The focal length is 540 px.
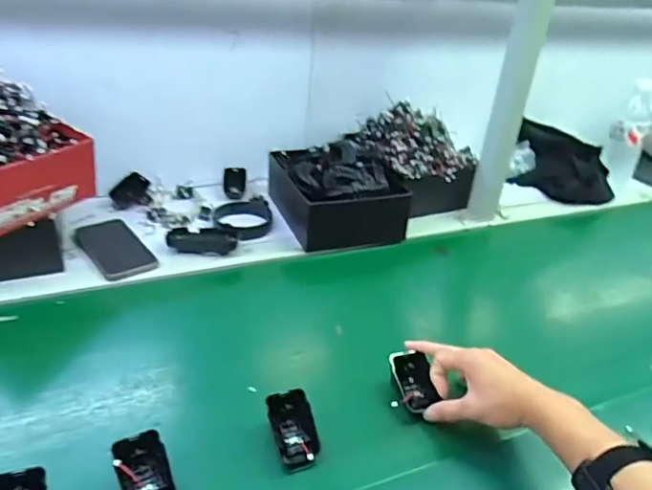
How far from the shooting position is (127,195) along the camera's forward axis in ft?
3.14

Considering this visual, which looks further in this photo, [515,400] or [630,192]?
[630,192]

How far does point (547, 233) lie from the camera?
1268mm

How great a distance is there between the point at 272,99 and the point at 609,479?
0.83 m

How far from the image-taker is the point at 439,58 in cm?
105.5

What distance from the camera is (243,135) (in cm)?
103.8

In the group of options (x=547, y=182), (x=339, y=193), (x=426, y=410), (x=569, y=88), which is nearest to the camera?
(x=426, y=410)

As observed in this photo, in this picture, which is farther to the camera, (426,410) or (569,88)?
(569,88)

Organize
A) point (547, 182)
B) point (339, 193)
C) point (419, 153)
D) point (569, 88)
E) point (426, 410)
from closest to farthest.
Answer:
1. point (426, 410)
2. point (339, 193)
3. point (419, 153)
4. point (547, 182)
5. point (569, 88)

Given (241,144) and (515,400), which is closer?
(515,400)

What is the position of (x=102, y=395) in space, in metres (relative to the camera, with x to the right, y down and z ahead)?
(-0.239, 0.161, 0.581)

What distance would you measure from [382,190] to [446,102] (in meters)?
0.30

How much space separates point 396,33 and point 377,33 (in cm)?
3.7

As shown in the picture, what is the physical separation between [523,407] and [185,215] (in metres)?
0.63

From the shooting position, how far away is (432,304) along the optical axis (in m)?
1.22

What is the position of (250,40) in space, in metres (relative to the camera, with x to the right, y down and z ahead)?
(-0.137, -0.372, 0.990)

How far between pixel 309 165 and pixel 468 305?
1.677ft

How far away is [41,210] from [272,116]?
481 millimetres

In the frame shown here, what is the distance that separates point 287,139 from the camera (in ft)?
3.52

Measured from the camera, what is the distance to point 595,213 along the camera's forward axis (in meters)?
1.21

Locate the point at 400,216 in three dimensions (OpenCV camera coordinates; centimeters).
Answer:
(12.1, -4.6, 89.0)

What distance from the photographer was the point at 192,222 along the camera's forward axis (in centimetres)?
91.2

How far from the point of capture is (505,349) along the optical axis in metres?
1.42
